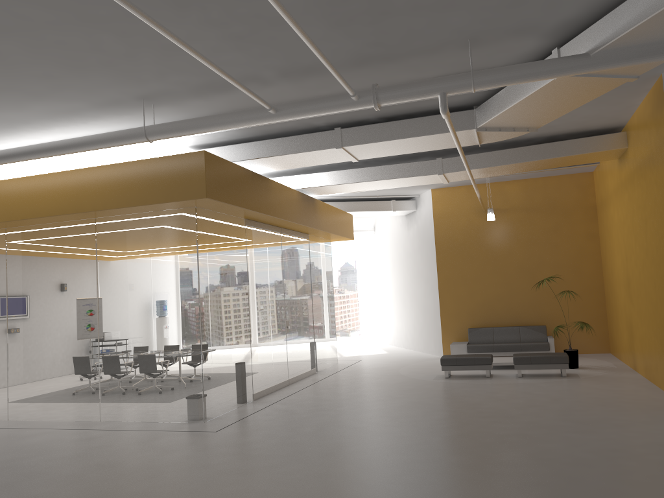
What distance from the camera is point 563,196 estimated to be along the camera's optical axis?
14.5 metres

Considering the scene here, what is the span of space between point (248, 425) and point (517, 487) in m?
4.31

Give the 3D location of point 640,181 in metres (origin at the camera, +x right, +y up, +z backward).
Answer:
(5.05, 1.11, -9.40)

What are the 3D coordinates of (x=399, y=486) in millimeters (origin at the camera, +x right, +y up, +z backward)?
(626, -2195, -5311)

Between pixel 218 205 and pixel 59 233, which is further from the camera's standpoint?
pixel 59 233

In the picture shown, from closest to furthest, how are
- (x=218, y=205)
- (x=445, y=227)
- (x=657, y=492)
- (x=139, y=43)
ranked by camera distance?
(x=657, y=492) < (x=139, y=43) < (x=218, y=205) < (x=445, y=227)

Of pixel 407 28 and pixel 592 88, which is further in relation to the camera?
pixel 592 88

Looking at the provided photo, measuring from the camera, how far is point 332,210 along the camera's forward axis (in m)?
14.1

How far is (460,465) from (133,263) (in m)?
5.92

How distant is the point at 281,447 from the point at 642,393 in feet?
18.9

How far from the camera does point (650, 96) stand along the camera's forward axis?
841 centimetres

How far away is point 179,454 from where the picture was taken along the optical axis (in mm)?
6877

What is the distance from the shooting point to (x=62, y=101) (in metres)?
7.47

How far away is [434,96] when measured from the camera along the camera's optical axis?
255 inches

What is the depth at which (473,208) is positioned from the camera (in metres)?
15.2

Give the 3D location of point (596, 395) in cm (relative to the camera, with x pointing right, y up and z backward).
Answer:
(412, -229, -896)

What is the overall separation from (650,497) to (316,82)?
5.64 metres

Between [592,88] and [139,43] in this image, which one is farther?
[592,88]

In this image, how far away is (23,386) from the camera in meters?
9.68

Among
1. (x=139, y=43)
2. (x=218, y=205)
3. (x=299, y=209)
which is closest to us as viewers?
(x=139, y=43)

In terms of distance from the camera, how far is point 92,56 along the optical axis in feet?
20.3

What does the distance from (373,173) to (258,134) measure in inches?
115

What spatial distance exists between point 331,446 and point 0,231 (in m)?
7.10
